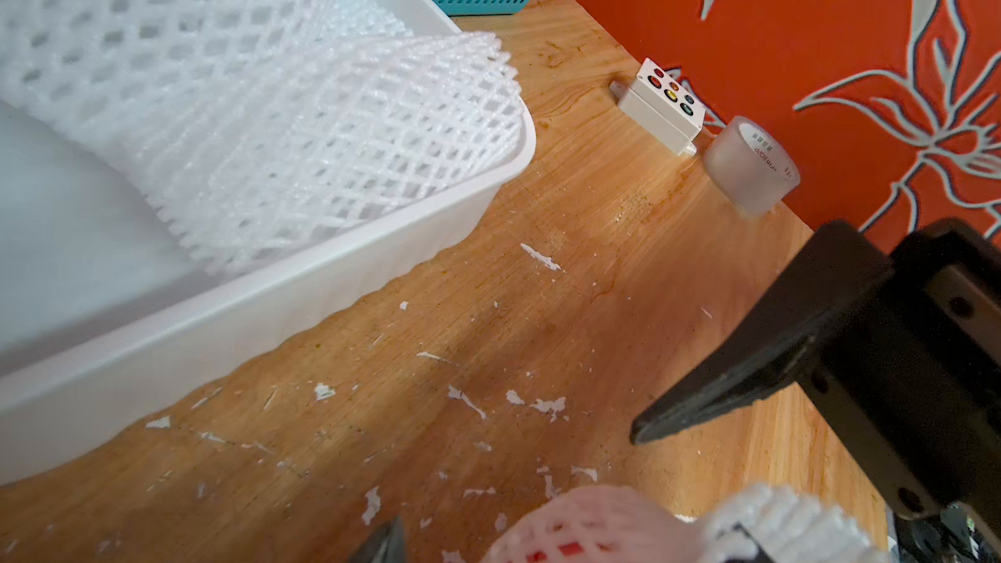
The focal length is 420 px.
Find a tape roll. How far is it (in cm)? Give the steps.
Location: (750, 165)
Edges: (718, 137), (782, 197)
Size in pixels = √((782 − 718)² + (197 − 137)²) = 88 px
Real size ≈ 9.0 cm
Distance = focal length × real size ÷ size in pixels = 420 × 9.0 ÷ 88 = 43.0 cm
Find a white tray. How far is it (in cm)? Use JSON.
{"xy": [97, 358], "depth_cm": 8.5}
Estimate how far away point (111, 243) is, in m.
0.147
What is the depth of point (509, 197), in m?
0.276
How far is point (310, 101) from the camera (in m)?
0.132
